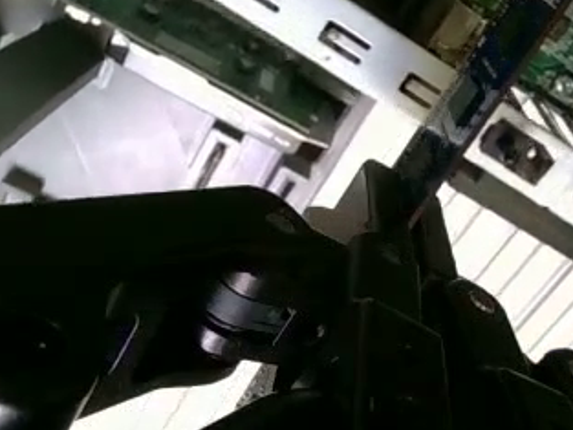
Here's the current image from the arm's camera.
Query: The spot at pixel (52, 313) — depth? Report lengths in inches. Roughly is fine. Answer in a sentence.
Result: The depth of the spot at pixel (52, 313) is 3 inches.
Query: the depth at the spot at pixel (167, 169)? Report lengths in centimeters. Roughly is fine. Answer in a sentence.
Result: The distance from the camera to the spot at pixel (167, 169) is 37 centimeters.
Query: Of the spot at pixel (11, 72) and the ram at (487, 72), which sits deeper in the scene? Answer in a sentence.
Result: Seen from the camera, of the spot at pixel (11, 72) and the ram at (487, 72) the further one is the spot at pixel (11, 72).
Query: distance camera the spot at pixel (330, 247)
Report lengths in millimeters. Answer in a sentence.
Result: The spot at pixel (330, 247) appears at a camera distance of 118 millimeters.
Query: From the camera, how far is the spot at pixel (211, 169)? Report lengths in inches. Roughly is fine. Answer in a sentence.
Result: The spot at pixel (211, 169) sits 14 inches from the camera.
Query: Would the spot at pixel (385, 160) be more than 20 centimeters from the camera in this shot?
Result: yep
